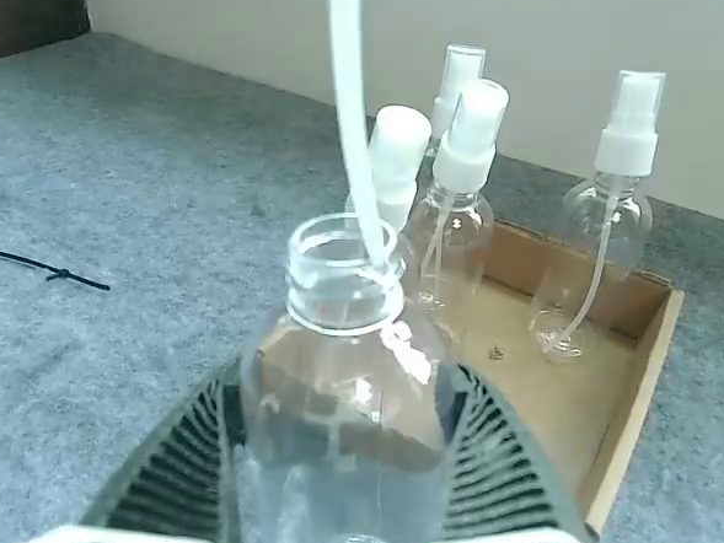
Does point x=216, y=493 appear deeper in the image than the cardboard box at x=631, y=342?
no
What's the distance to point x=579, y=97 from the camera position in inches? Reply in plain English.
Point x=579, y=97 has a depth from the camera of 16.7 inches.
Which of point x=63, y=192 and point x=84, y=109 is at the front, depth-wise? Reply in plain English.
In this photo, of point x=63, y=192 and point x=84, y=109, the one closer to the camera is point x=63, y=192.
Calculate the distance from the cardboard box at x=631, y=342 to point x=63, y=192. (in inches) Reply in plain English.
Going straight from the cardboard box at x=631, y=342 to point x=63, y=192 covers 15.2 inches.
